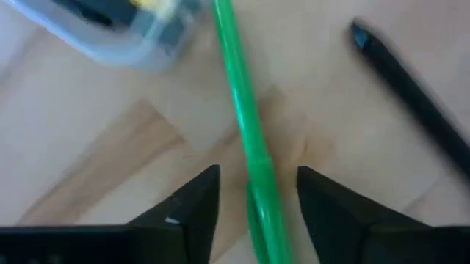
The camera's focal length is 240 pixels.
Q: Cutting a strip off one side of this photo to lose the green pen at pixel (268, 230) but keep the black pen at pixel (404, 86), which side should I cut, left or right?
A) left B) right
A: A
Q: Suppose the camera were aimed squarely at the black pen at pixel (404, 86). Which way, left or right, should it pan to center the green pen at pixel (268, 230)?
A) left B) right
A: A
